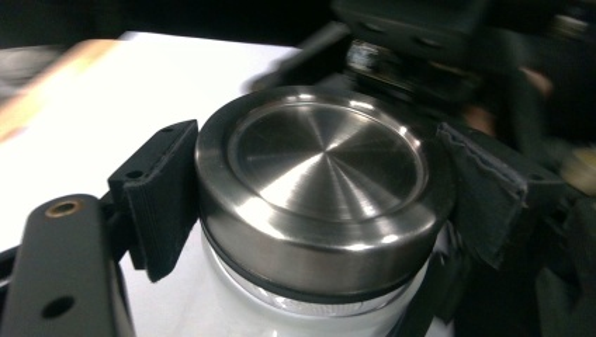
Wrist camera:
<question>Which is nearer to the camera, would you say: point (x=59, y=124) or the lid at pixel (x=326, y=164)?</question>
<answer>lid at pixel (x=326, y=164)</answer>
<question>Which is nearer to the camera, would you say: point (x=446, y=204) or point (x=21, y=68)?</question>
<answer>point (x=446, y=204)</answer>
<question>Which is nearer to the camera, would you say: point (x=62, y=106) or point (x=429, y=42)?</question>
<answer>point (x=429, y=42)</answer>
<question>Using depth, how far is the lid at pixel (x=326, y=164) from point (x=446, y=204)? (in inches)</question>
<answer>1.2</answer>
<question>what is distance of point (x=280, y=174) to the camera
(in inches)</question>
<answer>3.1</answer>
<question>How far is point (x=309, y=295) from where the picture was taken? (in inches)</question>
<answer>2.9</answer>
